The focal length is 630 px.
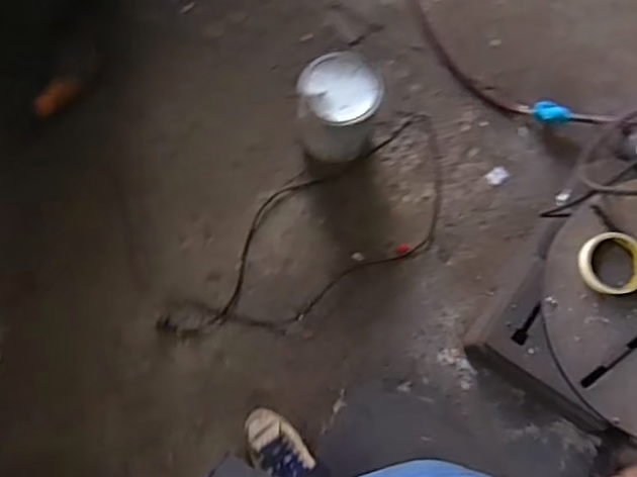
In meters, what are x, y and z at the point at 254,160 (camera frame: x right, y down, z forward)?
(-0.155, -0.189, 1.515)

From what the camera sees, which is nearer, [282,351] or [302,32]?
[282,351]

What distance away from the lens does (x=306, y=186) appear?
1.46 metres

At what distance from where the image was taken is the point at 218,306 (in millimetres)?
1389

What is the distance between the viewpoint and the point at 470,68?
1534mm

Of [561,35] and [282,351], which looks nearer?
[282,351]

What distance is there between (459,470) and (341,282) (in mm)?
840

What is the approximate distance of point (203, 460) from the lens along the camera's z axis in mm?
1328

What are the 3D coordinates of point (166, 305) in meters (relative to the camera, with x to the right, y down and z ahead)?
(-0.340, 0.150, 1.403)

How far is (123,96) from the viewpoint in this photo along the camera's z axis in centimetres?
150.2

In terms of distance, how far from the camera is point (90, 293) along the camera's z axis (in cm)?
143.8

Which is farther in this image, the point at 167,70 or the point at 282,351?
the point at 167,70

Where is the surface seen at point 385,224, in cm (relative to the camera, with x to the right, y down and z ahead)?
(15.3, -3.1, 142.7)

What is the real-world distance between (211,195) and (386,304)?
1.555ft

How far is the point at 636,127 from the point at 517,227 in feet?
1.09

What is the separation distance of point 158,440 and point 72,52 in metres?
0.90

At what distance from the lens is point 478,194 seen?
4.791 feet

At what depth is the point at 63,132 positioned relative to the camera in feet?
4.83

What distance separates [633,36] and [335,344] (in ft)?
3.50

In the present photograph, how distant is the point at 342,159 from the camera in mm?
1452

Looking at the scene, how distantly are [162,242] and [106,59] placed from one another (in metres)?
0.46
